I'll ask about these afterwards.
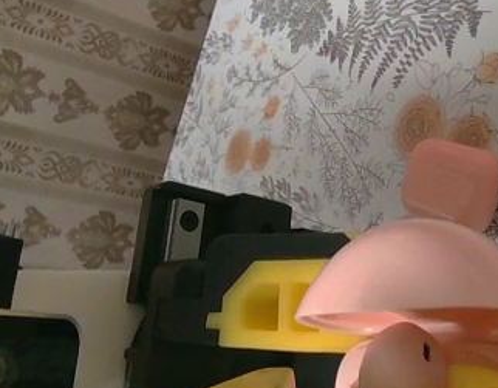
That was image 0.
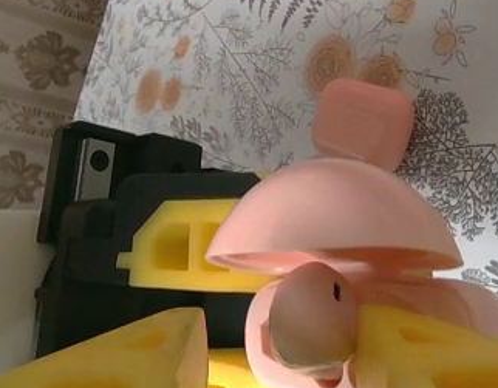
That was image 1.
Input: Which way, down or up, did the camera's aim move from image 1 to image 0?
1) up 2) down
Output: 1
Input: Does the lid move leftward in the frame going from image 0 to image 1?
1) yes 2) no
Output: 1
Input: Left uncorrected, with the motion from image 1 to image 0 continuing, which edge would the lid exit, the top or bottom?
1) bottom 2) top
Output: 1
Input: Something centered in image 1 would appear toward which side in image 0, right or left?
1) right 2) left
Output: 1
